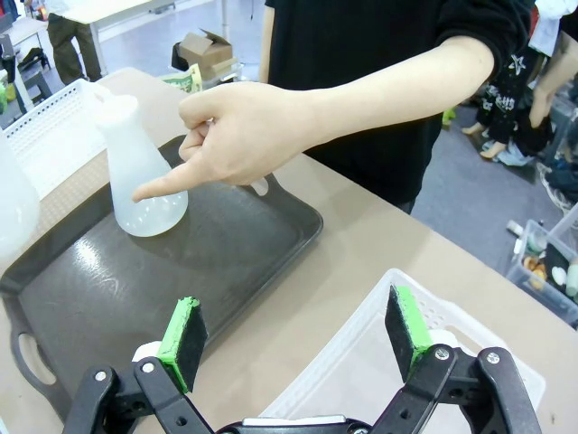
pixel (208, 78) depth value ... 191 centimeters
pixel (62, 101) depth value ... 54 centimeters
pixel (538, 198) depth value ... 166 centimeters
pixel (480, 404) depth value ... 8 centimeters
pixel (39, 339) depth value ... 31 centimeters
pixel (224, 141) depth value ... 22 centimeters
